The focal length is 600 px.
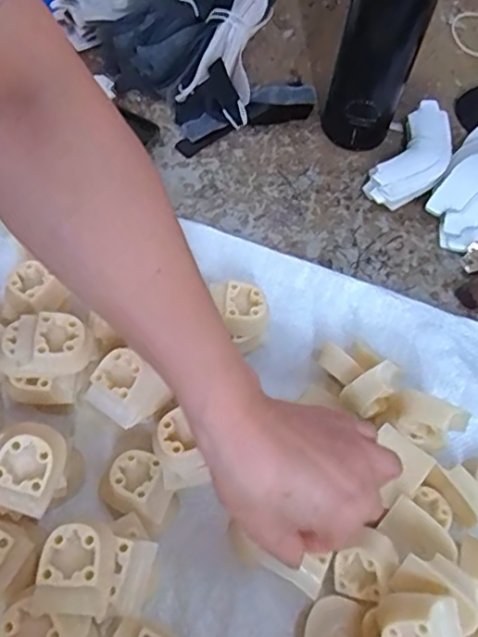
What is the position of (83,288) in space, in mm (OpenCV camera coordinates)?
(-77, -15, 299)

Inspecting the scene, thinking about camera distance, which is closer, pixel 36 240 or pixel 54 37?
pixel 54 37

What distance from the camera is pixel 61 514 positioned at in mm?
403

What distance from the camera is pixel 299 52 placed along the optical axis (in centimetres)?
61.5

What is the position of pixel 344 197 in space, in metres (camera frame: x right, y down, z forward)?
(0.095, -0.109, 0.533)

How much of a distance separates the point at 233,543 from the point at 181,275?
7.61 inches

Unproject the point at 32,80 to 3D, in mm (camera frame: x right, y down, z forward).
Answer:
(-91, -105, 258)

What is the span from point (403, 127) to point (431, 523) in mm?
367

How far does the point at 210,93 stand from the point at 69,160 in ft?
1.013

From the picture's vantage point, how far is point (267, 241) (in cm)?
50.7

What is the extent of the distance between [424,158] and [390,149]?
0.046 m

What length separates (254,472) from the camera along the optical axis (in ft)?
0.985

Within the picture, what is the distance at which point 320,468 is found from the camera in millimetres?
308

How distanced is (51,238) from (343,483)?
0.187 metres

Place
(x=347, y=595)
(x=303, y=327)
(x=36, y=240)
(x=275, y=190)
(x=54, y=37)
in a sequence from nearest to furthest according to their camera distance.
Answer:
(x=54, y=37)
(x=36, y=240)
(x=347, y=595)
(x=303, y=327)
(x=275, y=190)

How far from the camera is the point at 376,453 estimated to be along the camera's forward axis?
346mm

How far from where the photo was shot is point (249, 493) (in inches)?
11.96

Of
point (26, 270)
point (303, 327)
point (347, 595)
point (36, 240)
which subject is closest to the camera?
point (36, 240)

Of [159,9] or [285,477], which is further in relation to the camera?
[159,9]

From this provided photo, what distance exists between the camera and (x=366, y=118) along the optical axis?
519 mm

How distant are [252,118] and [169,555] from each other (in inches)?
14.69

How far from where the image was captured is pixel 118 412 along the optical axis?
376 millimetres

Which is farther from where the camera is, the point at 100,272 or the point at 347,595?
the point at 347,595
